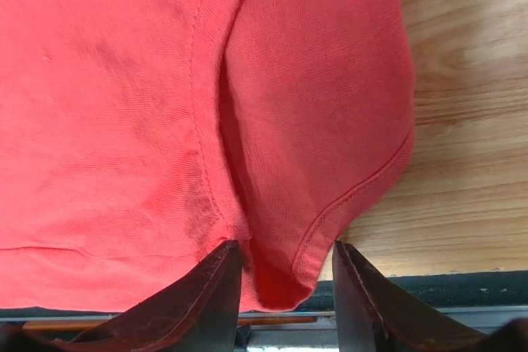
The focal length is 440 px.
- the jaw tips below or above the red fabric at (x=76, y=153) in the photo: below
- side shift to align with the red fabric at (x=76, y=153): 7.4 centimeters to the left
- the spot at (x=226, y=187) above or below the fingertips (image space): above
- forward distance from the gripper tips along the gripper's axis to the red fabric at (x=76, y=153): 2.9 centimeters
